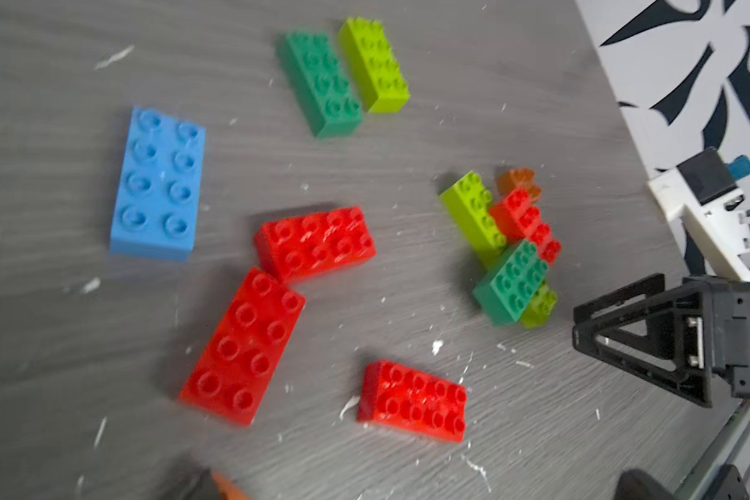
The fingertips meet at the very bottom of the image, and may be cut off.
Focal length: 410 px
how far do the fingers have to go forward to get to the lime studded brick at 383,86
Round it. Answer in a sentence.
=> Depth-wise, along the approach, the lime studded brick at 383,86 lies in front of the fingers by 27 centimeters.
From the wrist camera view, is the lime studded brick at 383,86 on the gripper's left side?
=> Yep.
Using the camera on the wrist, should the hand be nudged up or down to point right at the lime studded brick at 383,86? Answer in a sentence.
=> To aim directly at the lime studded brick at 383,86, the end effector must shift, in its own camera frame, up.
